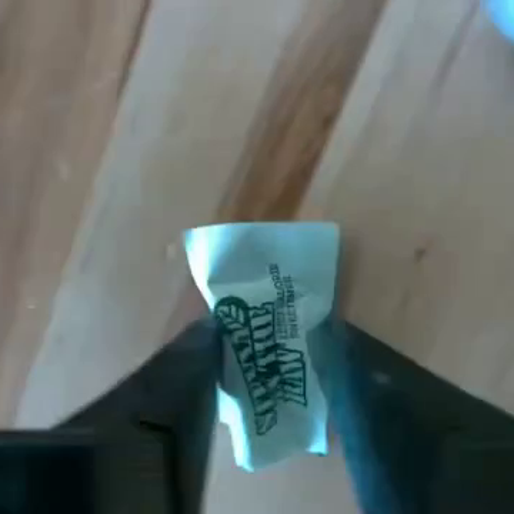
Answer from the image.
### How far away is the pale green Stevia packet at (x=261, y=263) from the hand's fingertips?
3.1 cm.

